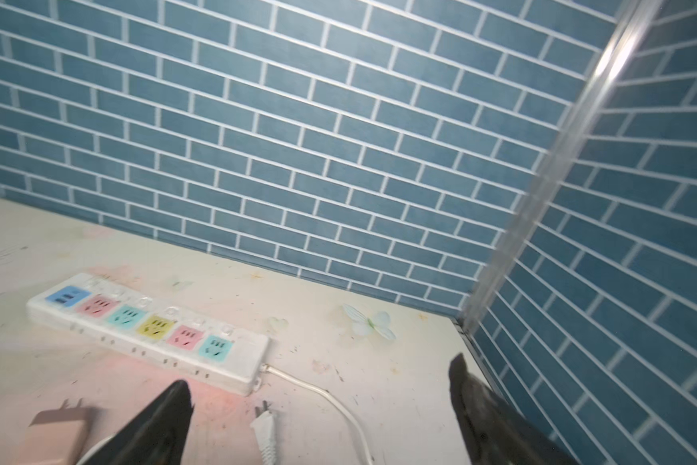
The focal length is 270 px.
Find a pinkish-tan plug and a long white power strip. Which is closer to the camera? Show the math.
Pinkish-tan plug: pixel (58, 433), depth ≈ 24.5 cm
Long white power strip: pixel (246, 359), depth ≈ 35.5 cm
Depths: 24.5 < 35.5
Answer: pinkish-tan plug
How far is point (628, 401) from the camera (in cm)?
35.4
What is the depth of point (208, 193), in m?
0.586
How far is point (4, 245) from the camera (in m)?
0.466
